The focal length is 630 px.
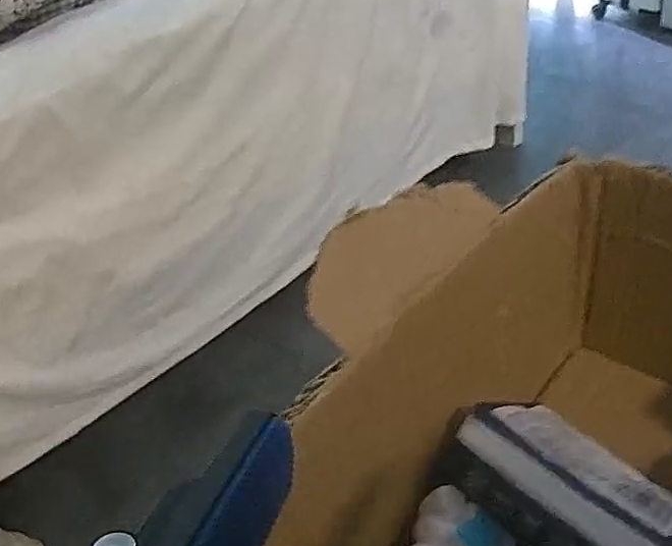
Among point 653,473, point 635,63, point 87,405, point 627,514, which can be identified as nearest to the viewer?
point 627,514

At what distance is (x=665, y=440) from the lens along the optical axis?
0.325 metres

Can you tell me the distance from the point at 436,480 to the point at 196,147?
0.704 meters

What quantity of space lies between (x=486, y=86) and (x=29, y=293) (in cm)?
100.1

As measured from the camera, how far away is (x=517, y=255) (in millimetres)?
292

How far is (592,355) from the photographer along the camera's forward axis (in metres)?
0.385

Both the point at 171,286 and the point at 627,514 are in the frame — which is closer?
the point at 627,514

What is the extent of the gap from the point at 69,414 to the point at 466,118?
38.08 inches

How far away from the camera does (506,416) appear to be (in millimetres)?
274

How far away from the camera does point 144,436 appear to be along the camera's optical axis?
37.15 inches

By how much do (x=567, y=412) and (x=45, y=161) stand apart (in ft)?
2.231

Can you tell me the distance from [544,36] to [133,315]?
188.5 centimetres

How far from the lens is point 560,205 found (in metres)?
0.307

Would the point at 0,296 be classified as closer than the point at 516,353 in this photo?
No

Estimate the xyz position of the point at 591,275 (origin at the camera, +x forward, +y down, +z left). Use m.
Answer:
(0.354, 0.002, -0.151)

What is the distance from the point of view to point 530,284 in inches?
12.24

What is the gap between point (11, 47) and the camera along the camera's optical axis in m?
0.847

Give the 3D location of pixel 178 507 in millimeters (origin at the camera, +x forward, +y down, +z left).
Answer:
(90, 35, 26)

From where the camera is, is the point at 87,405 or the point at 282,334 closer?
the point at 87,405

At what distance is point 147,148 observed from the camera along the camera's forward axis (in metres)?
0.832

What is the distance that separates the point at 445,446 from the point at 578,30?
7.538 feet

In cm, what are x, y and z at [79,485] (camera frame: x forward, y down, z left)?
(88.9, 32.2, 41.6)

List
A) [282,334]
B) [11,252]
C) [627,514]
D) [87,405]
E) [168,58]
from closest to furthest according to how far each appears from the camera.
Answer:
[627,514], [11,252], [168,58], [87,405], [282,334]
